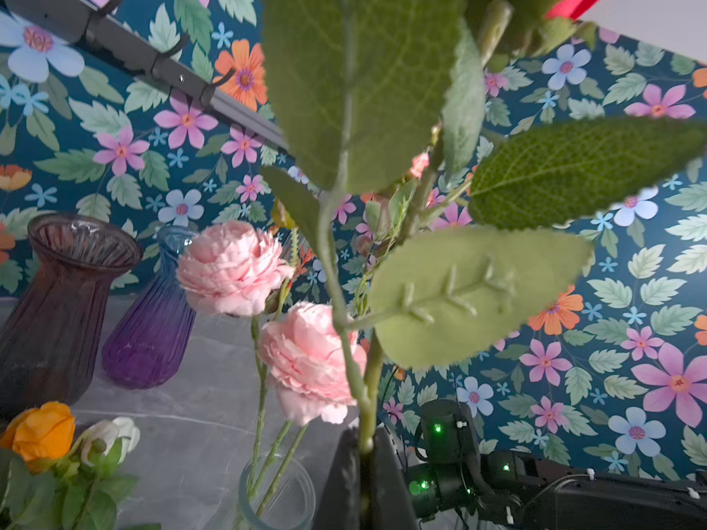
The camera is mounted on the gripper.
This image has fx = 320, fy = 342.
Of the two, the spot at pixel [45, 333] and the spot at pixel [683, 388], the one nearest the camera is the spot at pixel [45, 333].
Looking at the spot at pixel [696, 245] and the spot at pixel [314, 372], what sits nearer the lens is the spot at pixel [314, 372].
The picture puts the spot at pixel [91, 383] at a depth of forty-six centimetres.
Looking through the camera, the spot at pixel [625, 337] is about sixty-one centimetres away.
By my estimate, the spot at pixel [522, 393] is sixty-nine centimetres from the camera.
